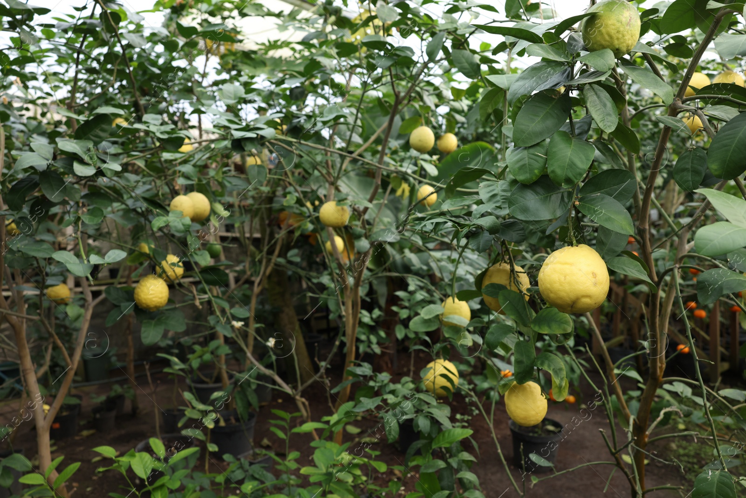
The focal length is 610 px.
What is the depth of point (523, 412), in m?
1.080
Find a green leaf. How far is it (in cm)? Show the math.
Position in the image: (511, 32)
Edge pixels: (472, 24), (543, 38)
Span in the image = sqrt((543 - 472)**2 + (38 - 24)**2) = 72 px
Actual span ~ 10.5 cm
Distance from the camera = focal length * actual span / span in the image = 610 * 10.5 / 72 = 89.0 cm
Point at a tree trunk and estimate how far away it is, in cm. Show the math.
Position in the image: (287, 323)
Edge pixels: (283, 249), (302, 382)
Span in the image = sqrt((302 - 283)**2 + (382 - 249)**2) = 134 px
Actual span ~ 68.4 cm
Distance from the camera = focal length * actual span / span in the image = 610 * 68.4 / 134 = 311.4 cm
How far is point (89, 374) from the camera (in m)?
3.543
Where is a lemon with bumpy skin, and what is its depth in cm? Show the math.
Position in the image: (574, 279)
Edge pixels: (539, 278), (608, 280)
Span in the image = sqrt((608 - 539)**2 + (280 - 278)**2) = 69 px
Actual span ~ 9.9 cm
Distance from the camera = focal length * actual span / span in the image = 610 * 9.9 / 69 = 87.5 cm
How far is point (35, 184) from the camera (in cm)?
129.7
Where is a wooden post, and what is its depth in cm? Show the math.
Position in the image: (714, 343)
Edge pixels: (714, 383), (716, 301)
Span in the image = sqrt((716 - 714)**2 + (383 - 301)**2) = 82 px
Actual span ~ 43.4 cm
Distance from the camera = focal length * actual span / span in the image = 610 * 43.4 / 82 = 322.9 cm
